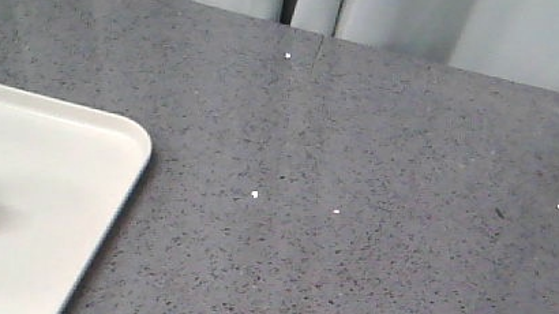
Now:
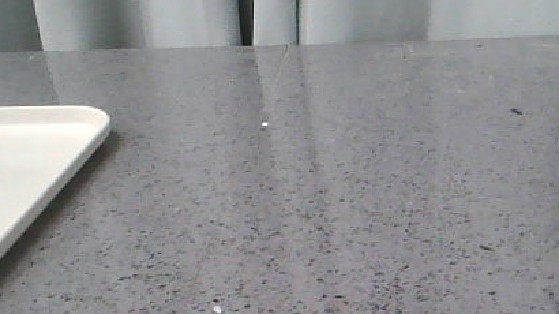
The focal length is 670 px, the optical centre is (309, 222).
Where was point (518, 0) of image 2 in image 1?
[547, 53]
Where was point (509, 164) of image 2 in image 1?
[473, 289]
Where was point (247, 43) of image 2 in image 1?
[286, 20]
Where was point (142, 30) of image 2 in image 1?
out of view
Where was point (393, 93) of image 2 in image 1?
[404, 151]
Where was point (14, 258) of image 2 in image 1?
[65, 313]
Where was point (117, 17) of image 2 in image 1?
out of view
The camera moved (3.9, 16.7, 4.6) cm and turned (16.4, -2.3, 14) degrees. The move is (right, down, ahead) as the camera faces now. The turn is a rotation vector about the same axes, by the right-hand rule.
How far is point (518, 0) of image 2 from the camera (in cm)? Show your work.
Same point in image 1: (547, 53)
Lens distortion: small
Without the rotation = (547, 53) rotated by (-16.4, 2.3, -14) degrees = (543, 192)
Disparity in y = 192 − 0 = 192 px
Pixels from centre = 192 − 222 = -30 px
Depth = (focal length × move down − pixels from centre × move ahead) ÷ disparity = (670 × 16.7 − (-30) × 4.6) ÷ 192 = (11189 − (-138)) ÷ 192 = 11327 ÷ 192 = 59.0 cm
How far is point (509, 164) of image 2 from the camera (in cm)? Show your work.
Same point in image 1: (473, 289)
Lens distortion: small
Without the rotation = (473, 289) rotated by (-16.4, 2.3, -14) degrees = (550, 444)
Disparity in y = 444 − 164 = 280 px
Pixels from centre = 444 − 222 = 222 px
Depth = (focal length × move down − pixels from centre × move ahead) ÷ disparity = (670 × 16.7 − 222 × 4.6) ÷ 280 = (11189 − 1021.2) ÷ 280 = 10167.8 ÷ 280 = 36.3 cm
